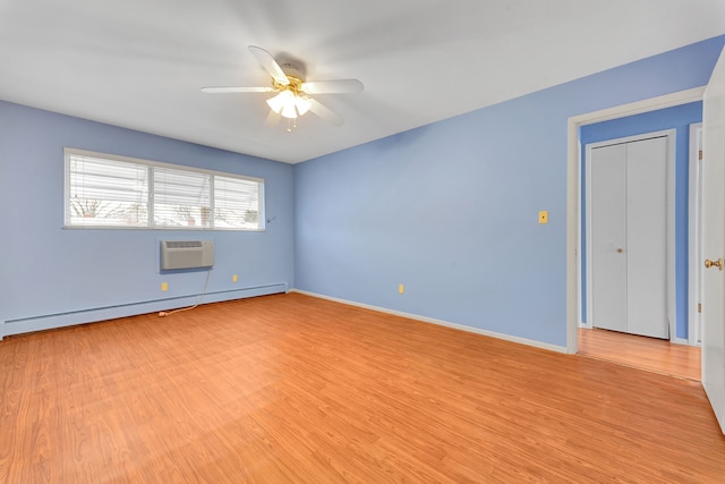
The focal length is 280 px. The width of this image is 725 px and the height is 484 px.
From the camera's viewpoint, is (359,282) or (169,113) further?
(359,282)

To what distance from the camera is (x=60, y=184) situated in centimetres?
324

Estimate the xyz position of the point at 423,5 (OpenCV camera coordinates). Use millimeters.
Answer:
(362, -1414, 1694)

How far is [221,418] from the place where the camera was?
1649 millimetres

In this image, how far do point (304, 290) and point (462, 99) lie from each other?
4.00m

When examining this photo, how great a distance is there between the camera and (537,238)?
8.86 feet

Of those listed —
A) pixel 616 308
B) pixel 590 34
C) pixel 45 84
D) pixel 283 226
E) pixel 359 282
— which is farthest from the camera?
pixel 283 226

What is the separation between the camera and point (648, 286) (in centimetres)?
299

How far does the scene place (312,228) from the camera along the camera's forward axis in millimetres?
5164

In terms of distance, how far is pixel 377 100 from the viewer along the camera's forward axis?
9.42 ft

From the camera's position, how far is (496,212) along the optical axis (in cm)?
297

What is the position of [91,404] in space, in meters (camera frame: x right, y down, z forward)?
(-1.72, 1.02, 1.79)

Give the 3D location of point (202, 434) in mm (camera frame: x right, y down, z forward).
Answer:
(-856, 1029, 1515)

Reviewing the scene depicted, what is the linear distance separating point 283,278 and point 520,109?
14.6 ft

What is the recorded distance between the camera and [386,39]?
1983 millimetres

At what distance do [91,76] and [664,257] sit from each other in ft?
18.6

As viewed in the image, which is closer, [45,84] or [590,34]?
[590,34]

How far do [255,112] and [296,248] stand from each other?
2.78m

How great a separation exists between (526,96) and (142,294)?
5.10 metres

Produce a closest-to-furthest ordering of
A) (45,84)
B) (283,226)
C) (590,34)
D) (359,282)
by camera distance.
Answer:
(590,34) < (45,84) < (359,282) < (283,226)

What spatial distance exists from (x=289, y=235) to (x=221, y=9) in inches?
157

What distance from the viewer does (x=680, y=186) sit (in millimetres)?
2771

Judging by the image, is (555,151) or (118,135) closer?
(555,151)
